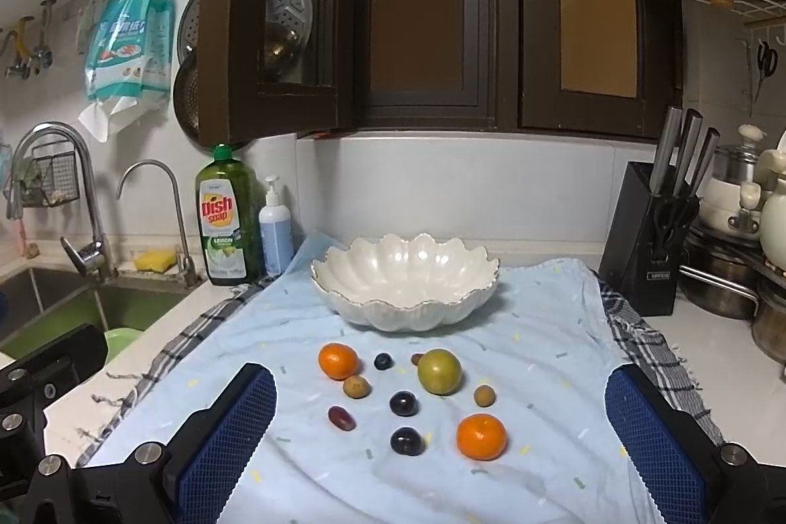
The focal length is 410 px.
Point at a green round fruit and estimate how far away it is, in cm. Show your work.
Pixel: (439, 370)
Endpoints: (417, 372), (463, 372)
Apparent span = 463 − 417 = 46 px
Actual span ≈ 5.0 cm
Depth = focal length × actual span ÷ apparent span = 410 × 5.0 ÷ 46 = 44.6 cm
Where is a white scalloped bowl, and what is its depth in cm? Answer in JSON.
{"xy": [403, 283], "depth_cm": 69.5}
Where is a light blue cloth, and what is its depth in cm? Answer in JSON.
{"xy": [435, 505], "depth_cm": 27.9}
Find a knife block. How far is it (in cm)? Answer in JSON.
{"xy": [646, 237], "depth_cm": 56.3}
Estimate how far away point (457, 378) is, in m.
0.421
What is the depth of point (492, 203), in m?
0.745
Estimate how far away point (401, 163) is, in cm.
72.4
